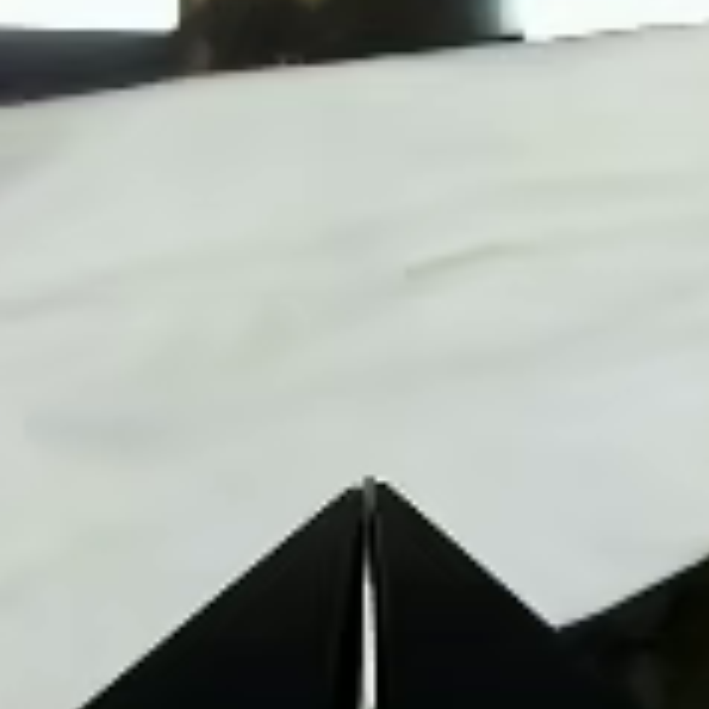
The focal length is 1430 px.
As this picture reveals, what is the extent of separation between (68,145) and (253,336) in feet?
0.233

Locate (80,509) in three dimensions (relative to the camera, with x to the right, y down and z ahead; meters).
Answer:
(-0.063, 0.036, 0.333)

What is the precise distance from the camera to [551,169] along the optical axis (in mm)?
415

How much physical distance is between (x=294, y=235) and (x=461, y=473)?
3.71 inches

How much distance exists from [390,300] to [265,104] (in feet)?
0.219

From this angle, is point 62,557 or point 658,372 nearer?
point 62,557

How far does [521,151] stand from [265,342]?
100 millimetres

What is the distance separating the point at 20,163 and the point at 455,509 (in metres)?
0.167

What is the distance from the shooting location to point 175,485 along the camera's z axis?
1.146ft

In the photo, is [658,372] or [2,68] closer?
[2,68]

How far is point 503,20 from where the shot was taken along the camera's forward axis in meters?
0.414

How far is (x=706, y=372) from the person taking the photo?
0.487 m

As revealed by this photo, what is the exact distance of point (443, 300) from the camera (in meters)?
0.395

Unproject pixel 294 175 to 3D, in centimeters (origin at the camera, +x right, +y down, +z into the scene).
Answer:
(-1.5, -4.4, 35.3)

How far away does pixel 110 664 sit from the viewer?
0.345m

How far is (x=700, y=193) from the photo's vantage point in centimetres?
46.8

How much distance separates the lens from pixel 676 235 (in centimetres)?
46.1

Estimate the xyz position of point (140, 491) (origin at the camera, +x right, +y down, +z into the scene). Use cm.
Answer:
(-5.1, 3.3, 34.3)

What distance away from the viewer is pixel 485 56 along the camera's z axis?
39.7cm

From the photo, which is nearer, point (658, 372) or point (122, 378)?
point (122, 378)

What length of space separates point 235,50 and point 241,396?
0.086m
